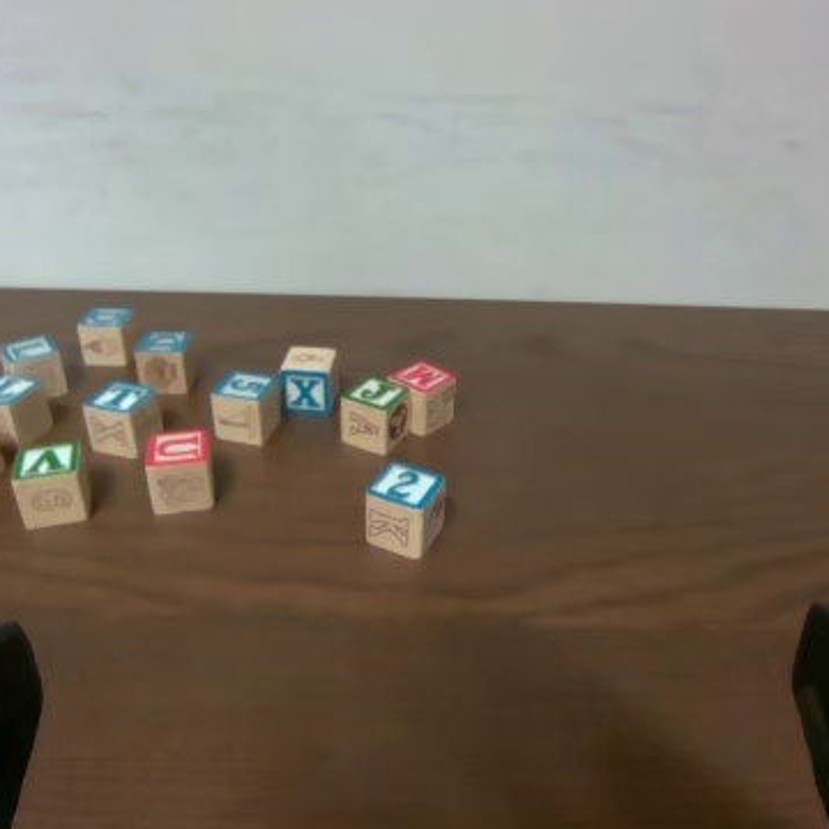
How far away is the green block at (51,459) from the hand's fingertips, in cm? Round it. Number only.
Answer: 32
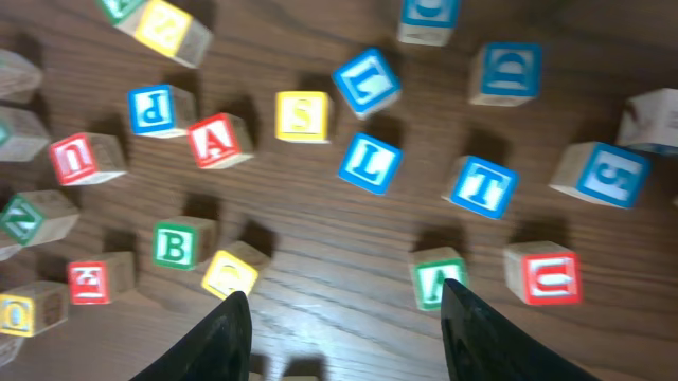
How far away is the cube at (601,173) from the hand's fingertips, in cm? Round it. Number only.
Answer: 18
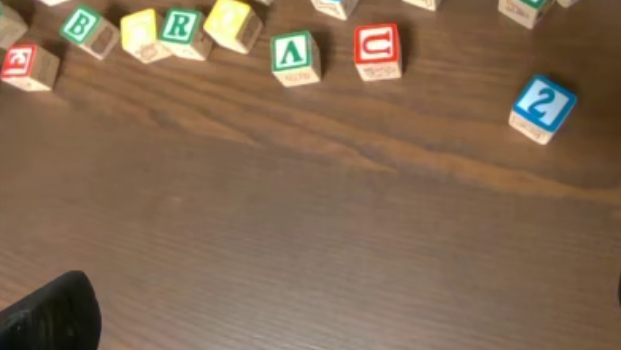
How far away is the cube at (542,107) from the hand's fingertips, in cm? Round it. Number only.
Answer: 27
